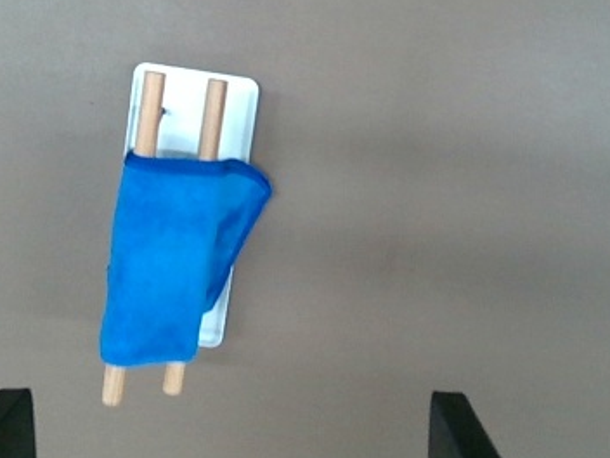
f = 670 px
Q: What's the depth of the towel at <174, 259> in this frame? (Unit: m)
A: 0.476 m
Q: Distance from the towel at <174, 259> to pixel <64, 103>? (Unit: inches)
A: 7.6 in
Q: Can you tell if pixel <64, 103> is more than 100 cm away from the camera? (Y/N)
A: N
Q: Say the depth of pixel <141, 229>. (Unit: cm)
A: 45.8 cm
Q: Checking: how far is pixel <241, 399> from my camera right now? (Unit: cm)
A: 63.4 cm
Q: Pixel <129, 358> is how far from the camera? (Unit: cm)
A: 48.2 cm
